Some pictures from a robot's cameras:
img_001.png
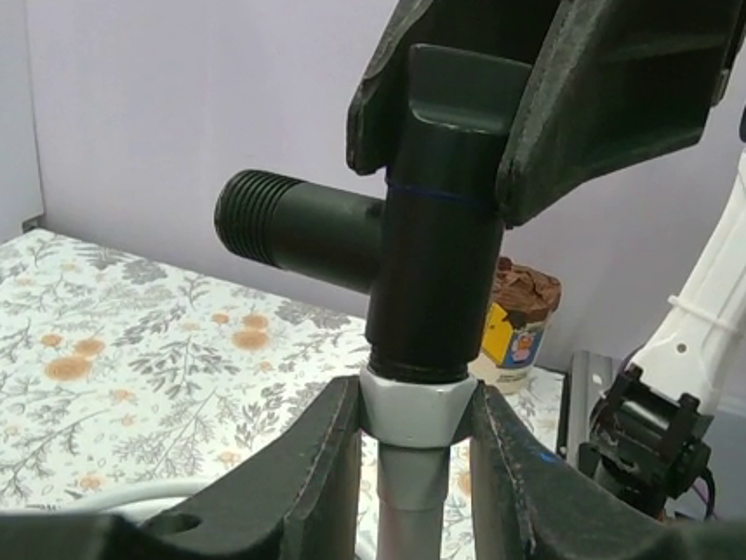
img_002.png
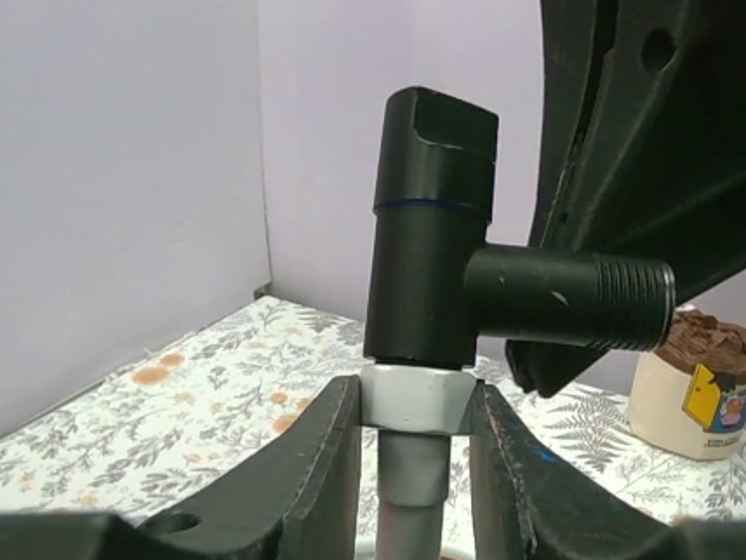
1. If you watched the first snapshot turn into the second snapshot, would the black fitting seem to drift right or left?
Right.
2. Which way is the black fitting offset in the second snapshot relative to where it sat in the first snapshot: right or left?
Right.
